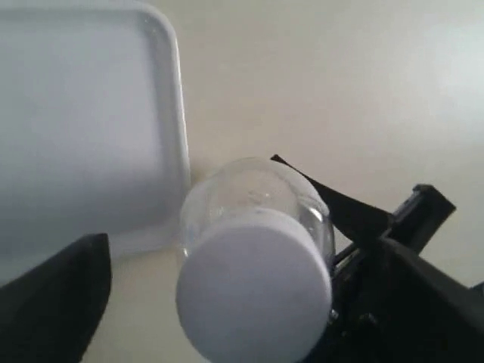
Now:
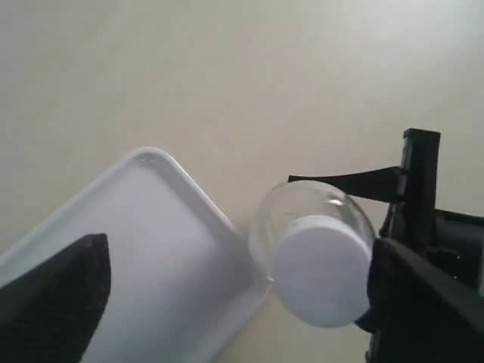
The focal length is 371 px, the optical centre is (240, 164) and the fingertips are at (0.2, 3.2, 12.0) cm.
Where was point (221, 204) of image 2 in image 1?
[191, 136]
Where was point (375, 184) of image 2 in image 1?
[360, 219]
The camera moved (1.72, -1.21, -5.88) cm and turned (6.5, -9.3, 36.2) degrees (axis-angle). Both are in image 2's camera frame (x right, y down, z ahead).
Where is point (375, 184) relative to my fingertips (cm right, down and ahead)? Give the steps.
In image 1: (360, 219)
Lens distortion: small
With the camera's turn undone = (360, 219) rotated by (-6.5, 9.3, -36.2) degrees = (453, 157)
Parallax in x = 453 - 375 = 78 px
Pixels from centre = 453 - 240 = 213 px
Depth = (focal length * move right - pixels from centre * move ahead) / parallax = (371 * 1.72 - 213 * (-5.88)) / 78 = (638.12 - (-1252.44)) / 78 = 1890.56 / 78 = 24.2 cm
Right of the camera = (x - centre x) * depth / focal length = (375 - 240) * 24.2 / 371 = 8.8 cm
Down from the camera = (y - centre y) * depth / focal length = (184 - 164) * 24.2 / 371 = 1.3 cm
Offset = (right, down, depth) - fingertips = (8.8, 1.3, 24.2) - (0.2, 3.2, 12.0) = (8.6, -1.9, 12.2) cm
Is that point where the fingertips would close? no
